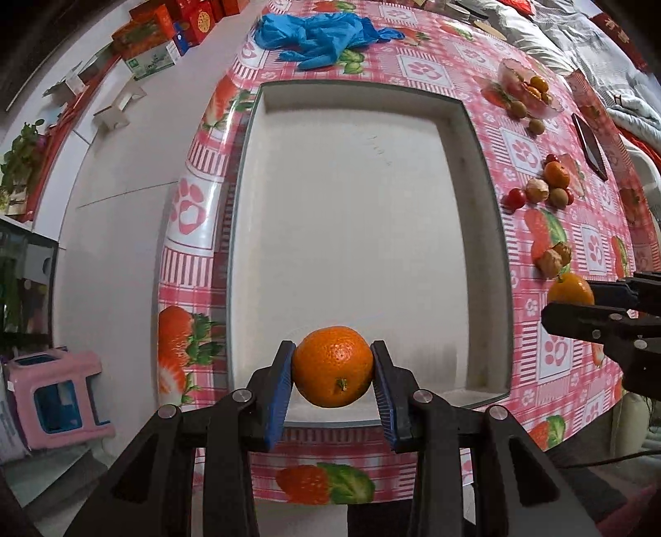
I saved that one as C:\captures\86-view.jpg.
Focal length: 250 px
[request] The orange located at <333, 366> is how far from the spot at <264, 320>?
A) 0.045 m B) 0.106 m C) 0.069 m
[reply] B
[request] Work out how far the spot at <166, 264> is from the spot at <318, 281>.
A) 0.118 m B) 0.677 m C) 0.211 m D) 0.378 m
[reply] A
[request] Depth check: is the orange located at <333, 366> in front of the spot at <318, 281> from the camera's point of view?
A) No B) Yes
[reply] B
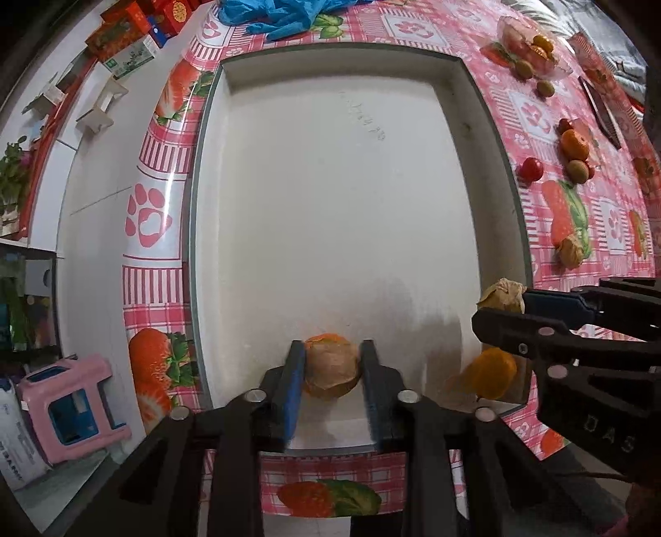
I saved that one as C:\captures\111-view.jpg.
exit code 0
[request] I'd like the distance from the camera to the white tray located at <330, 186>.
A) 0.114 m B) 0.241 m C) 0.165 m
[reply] C
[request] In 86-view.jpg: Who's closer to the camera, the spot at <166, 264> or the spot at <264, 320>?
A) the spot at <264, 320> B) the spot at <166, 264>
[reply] B
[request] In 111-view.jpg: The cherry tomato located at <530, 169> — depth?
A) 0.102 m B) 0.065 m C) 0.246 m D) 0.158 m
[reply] D
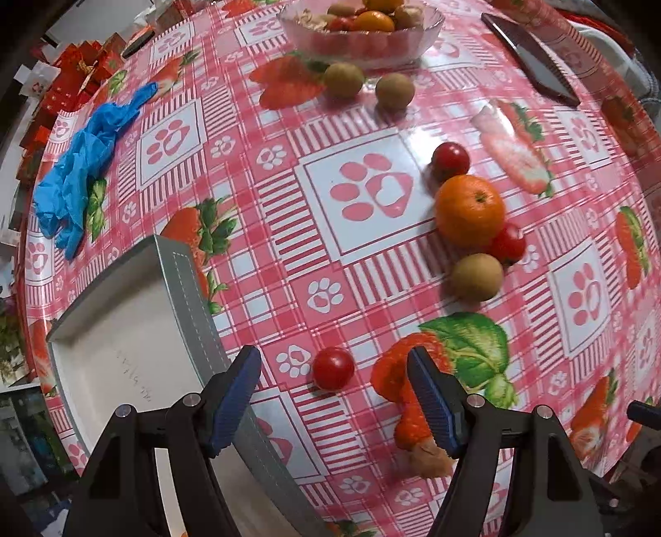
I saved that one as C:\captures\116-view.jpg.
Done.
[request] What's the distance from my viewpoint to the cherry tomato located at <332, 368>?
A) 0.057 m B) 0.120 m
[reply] B
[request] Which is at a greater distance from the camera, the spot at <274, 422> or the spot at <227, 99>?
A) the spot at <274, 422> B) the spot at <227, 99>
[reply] B
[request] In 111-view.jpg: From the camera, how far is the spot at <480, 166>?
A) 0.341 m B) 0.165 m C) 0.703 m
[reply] B
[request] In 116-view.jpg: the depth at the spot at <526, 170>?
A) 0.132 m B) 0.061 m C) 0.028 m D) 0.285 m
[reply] A
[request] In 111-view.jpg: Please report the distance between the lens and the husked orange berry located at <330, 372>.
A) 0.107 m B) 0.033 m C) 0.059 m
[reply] A
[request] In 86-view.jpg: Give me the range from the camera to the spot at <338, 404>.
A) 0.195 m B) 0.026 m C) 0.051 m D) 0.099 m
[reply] D
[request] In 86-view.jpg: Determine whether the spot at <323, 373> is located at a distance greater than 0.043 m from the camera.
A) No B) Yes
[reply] B
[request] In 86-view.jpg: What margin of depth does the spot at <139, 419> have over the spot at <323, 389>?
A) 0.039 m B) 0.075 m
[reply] B
